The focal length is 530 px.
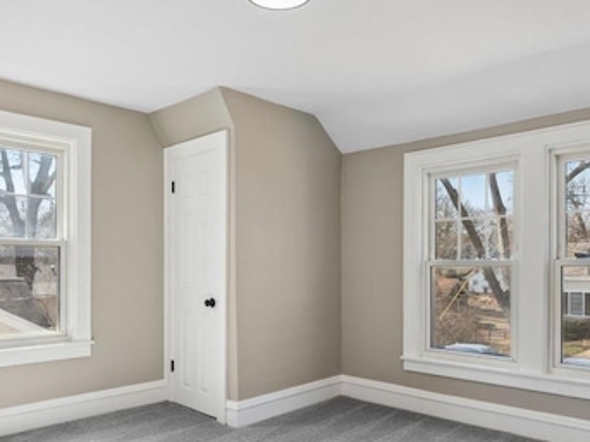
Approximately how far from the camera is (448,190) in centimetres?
424

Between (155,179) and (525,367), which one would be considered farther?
(155,179)

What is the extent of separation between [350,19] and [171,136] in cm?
207

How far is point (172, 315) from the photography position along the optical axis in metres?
4.40

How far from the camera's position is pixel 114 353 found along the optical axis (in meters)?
4.09

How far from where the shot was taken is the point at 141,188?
4.36 metres

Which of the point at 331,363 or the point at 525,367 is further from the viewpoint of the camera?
the point at 331,363

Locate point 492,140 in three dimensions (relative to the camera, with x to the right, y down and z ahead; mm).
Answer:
(1422, -571, 3892)

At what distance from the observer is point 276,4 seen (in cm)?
258

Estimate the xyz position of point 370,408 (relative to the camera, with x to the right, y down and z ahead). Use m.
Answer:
(0.62, 1.54, 4.25)

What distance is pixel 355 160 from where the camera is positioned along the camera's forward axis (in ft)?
15.5

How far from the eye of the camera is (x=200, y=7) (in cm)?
268

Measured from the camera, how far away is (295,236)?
4351 mm

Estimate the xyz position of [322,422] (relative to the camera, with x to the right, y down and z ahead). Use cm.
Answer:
(21, 151, 388)

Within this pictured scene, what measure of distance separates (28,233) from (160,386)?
1.60 m

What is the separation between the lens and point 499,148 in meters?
3.86

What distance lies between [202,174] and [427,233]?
185 centimetres

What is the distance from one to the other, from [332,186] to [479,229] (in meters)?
1.31

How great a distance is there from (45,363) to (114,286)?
749mm

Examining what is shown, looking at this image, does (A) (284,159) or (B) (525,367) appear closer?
(B) (525,367)

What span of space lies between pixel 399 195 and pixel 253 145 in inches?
50.3
